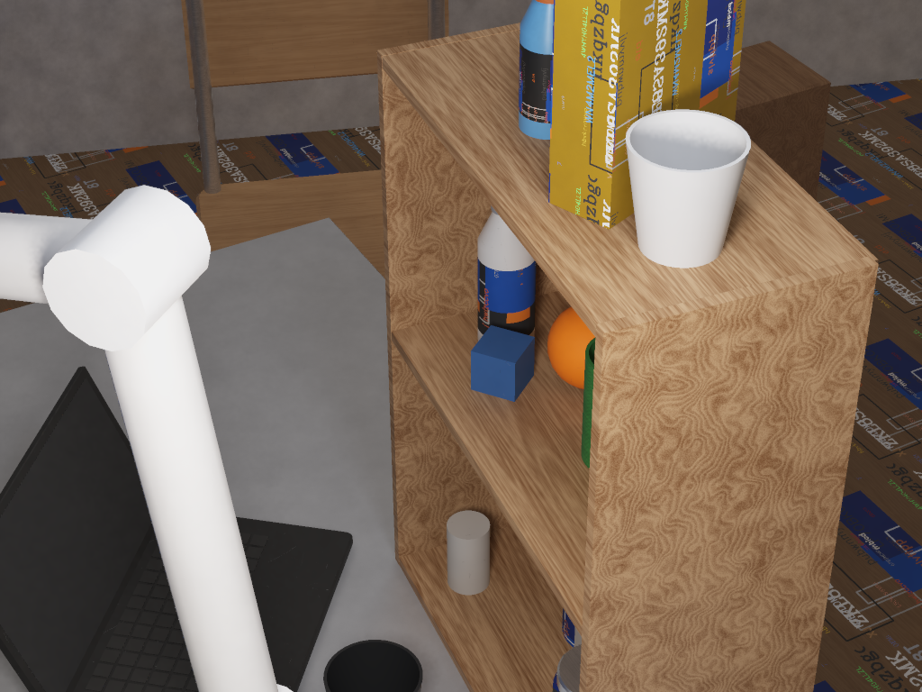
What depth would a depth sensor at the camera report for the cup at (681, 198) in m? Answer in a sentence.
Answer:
It's 1.29 metres away.
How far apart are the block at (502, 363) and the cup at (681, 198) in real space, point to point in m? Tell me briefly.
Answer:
approx 0.41 metres
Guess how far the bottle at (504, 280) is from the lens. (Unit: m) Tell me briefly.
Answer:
Looks like 1.69 metres.
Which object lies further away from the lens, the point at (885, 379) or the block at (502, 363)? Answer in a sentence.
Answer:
That would be the point at (885, 379).
